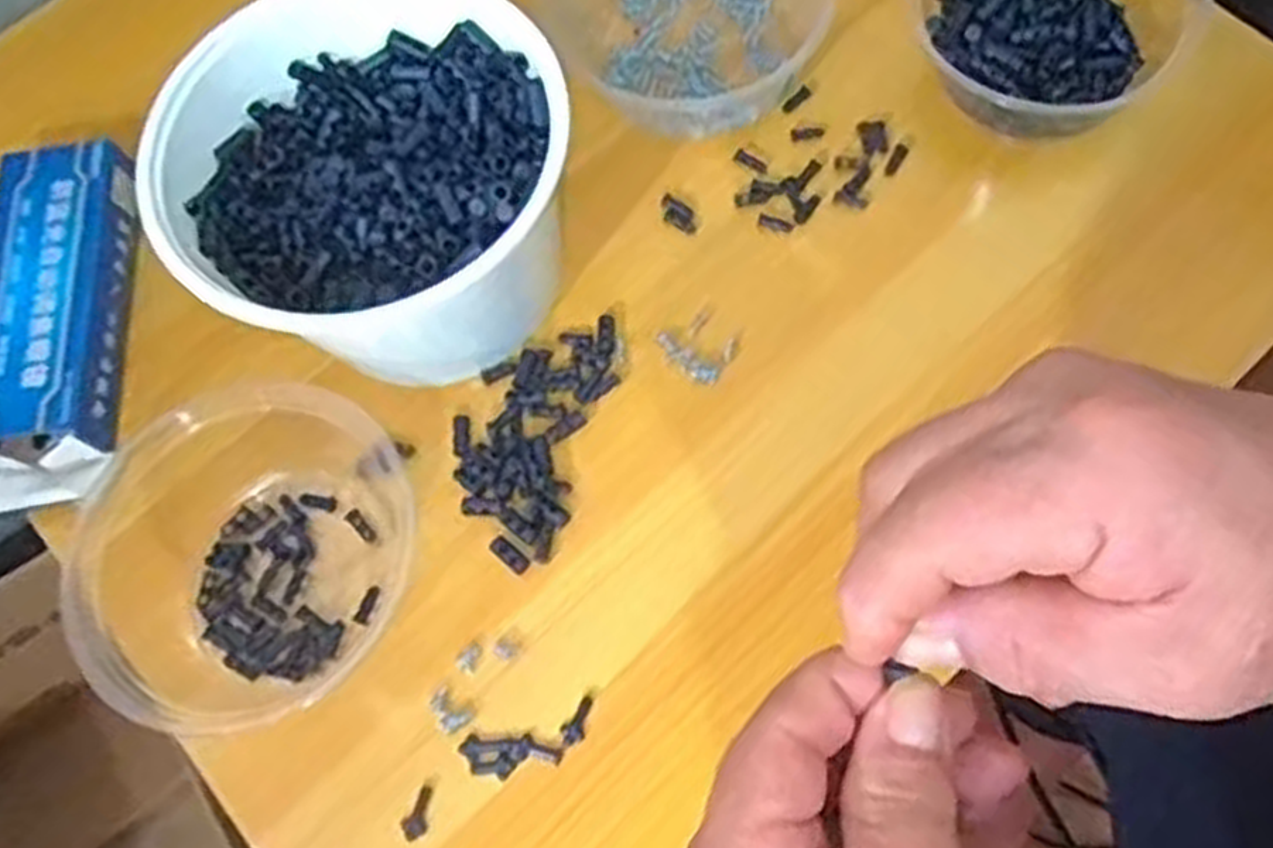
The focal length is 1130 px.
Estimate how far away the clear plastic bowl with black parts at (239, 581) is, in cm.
46.6
